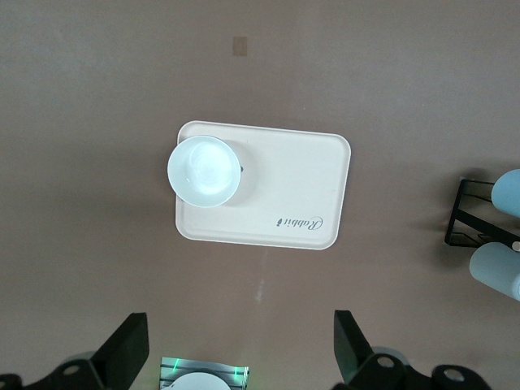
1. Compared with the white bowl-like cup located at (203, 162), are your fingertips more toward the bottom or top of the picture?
Bottom.
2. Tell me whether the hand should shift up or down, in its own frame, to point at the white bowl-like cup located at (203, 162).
Up.
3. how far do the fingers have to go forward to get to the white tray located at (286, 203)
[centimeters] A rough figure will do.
About 43 cm.
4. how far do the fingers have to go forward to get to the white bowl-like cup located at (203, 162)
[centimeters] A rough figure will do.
About 40 cm.
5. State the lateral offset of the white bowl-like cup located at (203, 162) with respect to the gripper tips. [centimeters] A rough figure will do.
Left: 9 cm.
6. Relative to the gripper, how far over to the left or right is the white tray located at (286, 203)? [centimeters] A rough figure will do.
Right: 5 cm.
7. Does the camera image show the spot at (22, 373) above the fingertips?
No.
